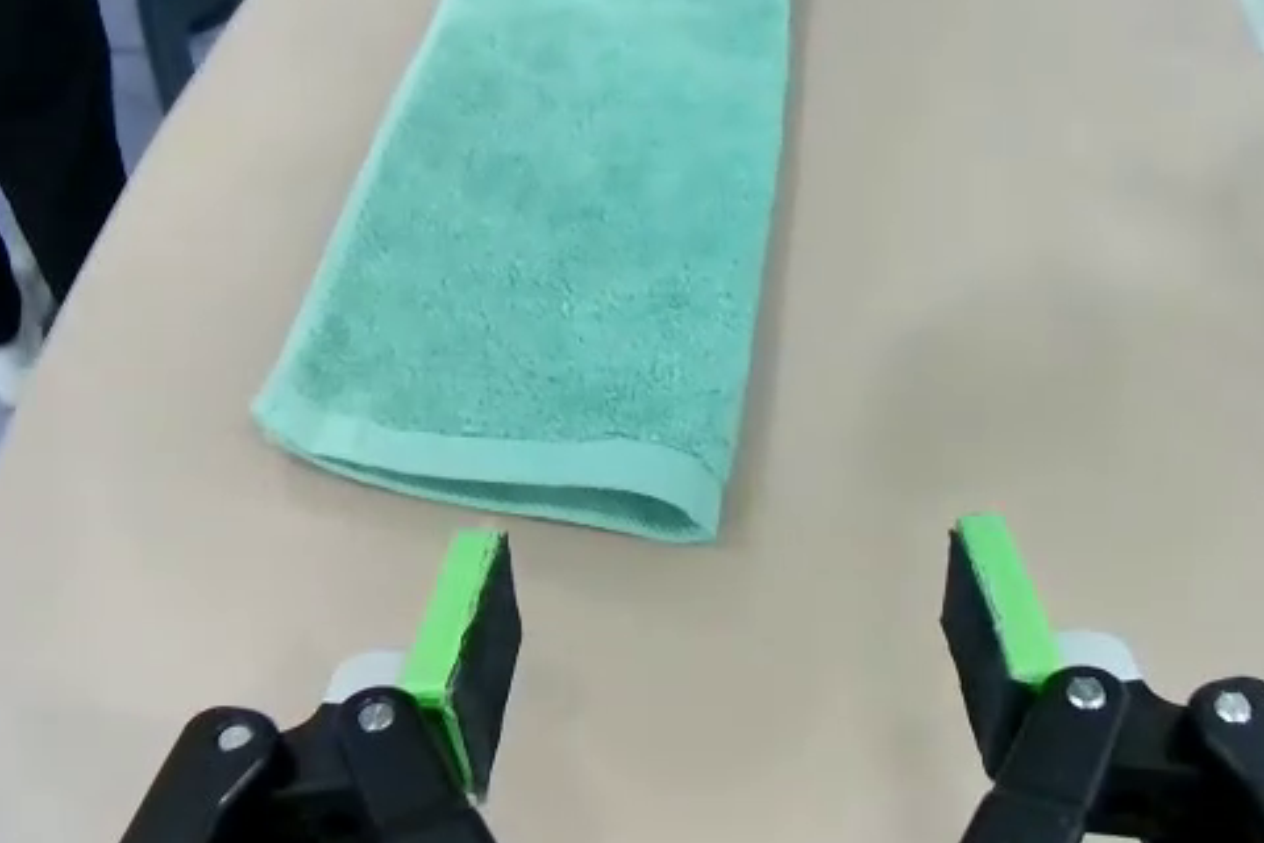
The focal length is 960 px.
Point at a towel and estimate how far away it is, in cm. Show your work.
Location: (551, 193)
Opposite edges: (369, 152), (773, 225)
Size in the image = sqrt((773 - 369)^2 + (225 - 152)^2) = 411 px
Physical size: about 17.8 cm
Distance = focal length * physical size / size in the image = 960 * 17.8 / 411 = 41.6 cm
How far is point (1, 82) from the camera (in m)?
0.666
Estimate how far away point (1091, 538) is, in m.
0.333
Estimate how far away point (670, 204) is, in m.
0.396
